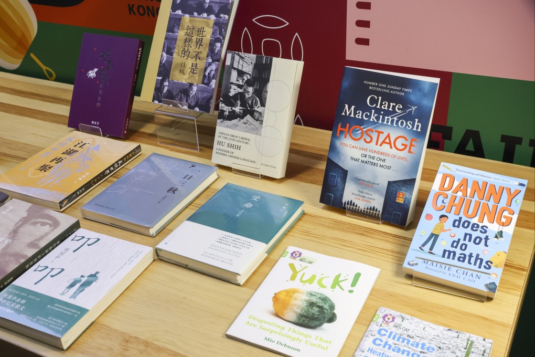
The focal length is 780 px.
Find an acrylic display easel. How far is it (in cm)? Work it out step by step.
Location: (438, 286)
Edge pixels: (412, 272), (486, 299)
Size in pixels = sqrt((486 - 412)^2 + (299 - 272)^2) = 79 px
Real size: about 11.6 cm
Depth = focal length * real size / size in pixels = 780 * 11.6 / 79 = 114.5 cm
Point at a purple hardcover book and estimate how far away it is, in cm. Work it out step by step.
Location: (106, 83)
Edge pixels: (97, 126), (114, 36)
Size in pixels = sqrt((114 - 97)^2 + (126 - 36)^2) = 92 px
Real size: about 17.8 cm
Depth = focal length * real size / size in pixels = 780 * 17.8 / 92 = 150.9 cm
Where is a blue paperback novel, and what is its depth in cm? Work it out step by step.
Location: (379, 144)
Edge pixels: (365, 216), (391, 72)
Size in pixels = sqrt((391 - 365)^2 + (216 - 72)^2) = 146 px
Real size: about 23.7 cm
Depth = focal length * real size / size in pixels = 780 * 23.7 / 146 = 126.6 cm
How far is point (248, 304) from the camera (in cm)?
111.2
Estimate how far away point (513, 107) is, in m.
1.410
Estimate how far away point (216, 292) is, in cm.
114.3
